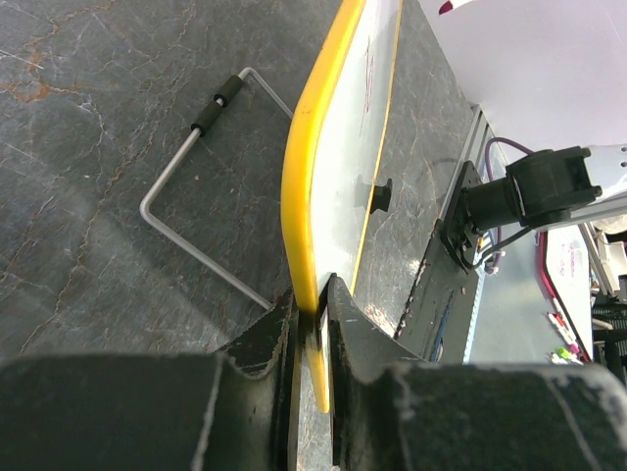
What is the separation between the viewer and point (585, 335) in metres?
0.869

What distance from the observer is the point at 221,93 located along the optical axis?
26.4 cm

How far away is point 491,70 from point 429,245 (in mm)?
431

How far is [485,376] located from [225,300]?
21.2 centimetres

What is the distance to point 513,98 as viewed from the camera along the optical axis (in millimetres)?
711

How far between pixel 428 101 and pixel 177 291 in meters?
0.481

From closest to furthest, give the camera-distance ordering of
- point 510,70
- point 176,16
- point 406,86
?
point 176,16 → point 406,86 → point 510,70

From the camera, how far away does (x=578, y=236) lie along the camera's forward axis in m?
1.081

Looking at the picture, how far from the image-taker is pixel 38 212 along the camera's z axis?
0.174m

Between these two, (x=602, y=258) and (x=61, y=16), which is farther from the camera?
(x=602, y=258)

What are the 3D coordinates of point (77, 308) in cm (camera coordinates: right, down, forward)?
(-11.2, 3.3, 17.6)

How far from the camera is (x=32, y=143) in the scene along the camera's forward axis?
0.179m

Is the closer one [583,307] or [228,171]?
[228,171]

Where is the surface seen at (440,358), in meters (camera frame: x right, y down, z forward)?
(0.127, 0.128, 0.402)

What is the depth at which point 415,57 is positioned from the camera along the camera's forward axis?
56.9cm

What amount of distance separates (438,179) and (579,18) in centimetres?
37.1

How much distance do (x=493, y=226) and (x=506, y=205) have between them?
42 millimetres

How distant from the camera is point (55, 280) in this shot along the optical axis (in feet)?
0.565

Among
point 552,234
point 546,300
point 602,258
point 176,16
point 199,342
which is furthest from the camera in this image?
point 602,258

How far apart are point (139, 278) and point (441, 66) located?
618mm

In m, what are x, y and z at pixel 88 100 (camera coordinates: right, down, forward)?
(-0.123, -0.072, 0.202)

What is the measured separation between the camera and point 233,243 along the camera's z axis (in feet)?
0.813
